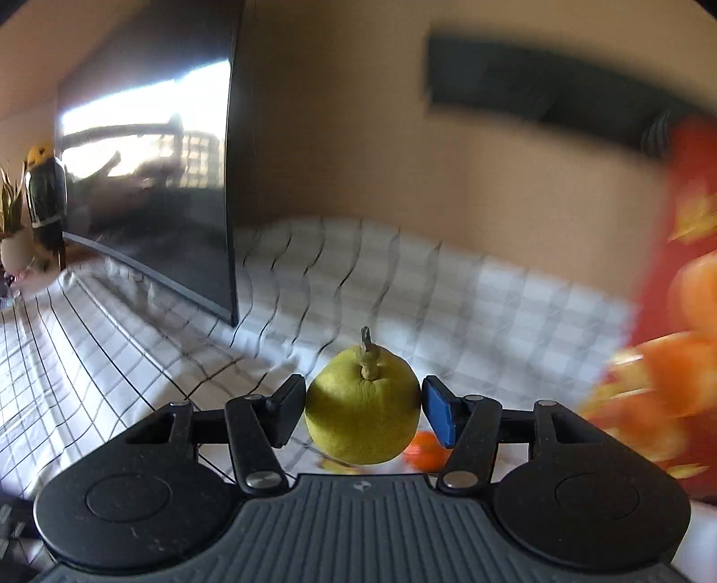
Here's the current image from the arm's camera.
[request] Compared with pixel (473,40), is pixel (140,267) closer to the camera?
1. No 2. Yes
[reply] 1.
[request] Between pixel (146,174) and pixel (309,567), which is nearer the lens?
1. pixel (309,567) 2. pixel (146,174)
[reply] 1.
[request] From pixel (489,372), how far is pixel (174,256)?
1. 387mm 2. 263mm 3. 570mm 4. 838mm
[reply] 1.
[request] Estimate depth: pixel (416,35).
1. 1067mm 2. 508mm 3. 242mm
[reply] 3.
